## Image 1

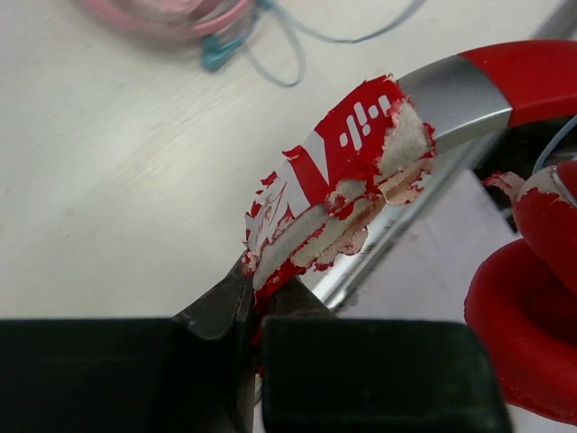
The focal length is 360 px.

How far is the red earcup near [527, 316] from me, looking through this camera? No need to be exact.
Roughly 14 cm.
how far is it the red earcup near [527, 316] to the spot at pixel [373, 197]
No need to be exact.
Close to 11 cm.
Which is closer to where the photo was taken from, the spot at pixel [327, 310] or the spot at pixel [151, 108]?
The spot at pixel [327, 310] is nearer the lens.
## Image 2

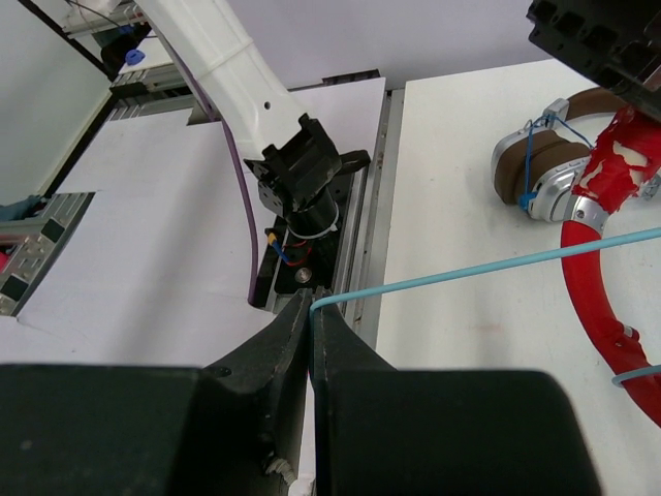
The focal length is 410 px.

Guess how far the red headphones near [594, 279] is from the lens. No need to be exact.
19 cm from the camera.
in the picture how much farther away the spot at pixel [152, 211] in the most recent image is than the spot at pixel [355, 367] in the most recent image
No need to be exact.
56 cm more distance.
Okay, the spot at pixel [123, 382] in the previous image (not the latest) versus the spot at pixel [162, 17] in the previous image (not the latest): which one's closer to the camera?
Pretty sure it's the spot at pixel [123, 382] in the previous image (not the latest).
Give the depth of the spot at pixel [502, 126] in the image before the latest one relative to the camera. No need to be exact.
The spot at pixel [502, 126] in the image before the latest one sits about 7 cm away.
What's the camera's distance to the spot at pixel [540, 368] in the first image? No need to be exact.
Depth: 13 cm.
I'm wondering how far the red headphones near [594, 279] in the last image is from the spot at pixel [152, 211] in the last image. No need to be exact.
approx 61 cm
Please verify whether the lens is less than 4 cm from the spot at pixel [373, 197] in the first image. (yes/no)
no
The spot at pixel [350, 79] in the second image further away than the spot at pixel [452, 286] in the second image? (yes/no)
yes
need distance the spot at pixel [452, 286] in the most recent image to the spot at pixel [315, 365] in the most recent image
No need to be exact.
About 35 cm apart.
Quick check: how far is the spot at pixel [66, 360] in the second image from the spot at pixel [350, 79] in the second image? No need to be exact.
Close to 59 cm.
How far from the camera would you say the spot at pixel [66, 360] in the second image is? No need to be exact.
Roughly 51 cm from the viewpoint.
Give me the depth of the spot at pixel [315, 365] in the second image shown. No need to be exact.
Looks like 8 cm.
